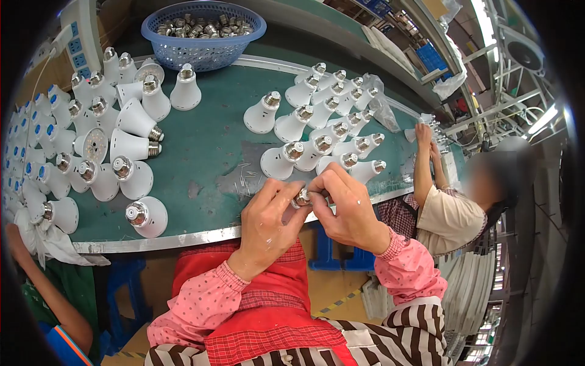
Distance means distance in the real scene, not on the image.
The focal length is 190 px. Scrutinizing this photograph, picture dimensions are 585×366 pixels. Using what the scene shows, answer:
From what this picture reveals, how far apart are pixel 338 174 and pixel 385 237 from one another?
11.8 centimetres

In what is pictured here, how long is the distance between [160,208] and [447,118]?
3025 mm

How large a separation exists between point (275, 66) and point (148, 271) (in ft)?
3.728

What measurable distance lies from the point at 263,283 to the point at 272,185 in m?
0.260

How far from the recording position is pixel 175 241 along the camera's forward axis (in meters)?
0.252

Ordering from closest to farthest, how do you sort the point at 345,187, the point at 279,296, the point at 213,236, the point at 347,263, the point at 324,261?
the point at 345,187, the point at 213,236, the point at 279,296, the point at 347,263, the point at 324,261

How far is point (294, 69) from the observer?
45.2 centimetres

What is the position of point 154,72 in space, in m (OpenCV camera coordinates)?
(-0.260, -0.221, 0.240)

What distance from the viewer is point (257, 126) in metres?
0.346

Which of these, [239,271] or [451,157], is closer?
[239,271]

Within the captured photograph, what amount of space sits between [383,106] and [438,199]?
1.194 ft

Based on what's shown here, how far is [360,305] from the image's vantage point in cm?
133.1

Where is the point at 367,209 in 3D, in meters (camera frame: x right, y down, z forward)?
(0.101, 0.030, 0.224)

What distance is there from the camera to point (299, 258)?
508 millimetres

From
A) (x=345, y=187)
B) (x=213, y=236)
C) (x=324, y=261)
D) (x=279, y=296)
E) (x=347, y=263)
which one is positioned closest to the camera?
(x=345, y=187)

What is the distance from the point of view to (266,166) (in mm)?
344

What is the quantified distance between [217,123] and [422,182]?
0.614m

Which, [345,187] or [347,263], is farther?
[347,263]

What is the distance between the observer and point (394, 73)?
76.9 cm

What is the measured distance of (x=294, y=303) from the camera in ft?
1.226

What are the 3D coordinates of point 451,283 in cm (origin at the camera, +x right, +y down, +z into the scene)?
(112.9, 67.1, 78.1)

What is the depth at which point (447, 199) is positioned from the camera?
438mm

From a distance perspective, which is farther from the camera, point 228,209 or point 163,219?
point 228,209
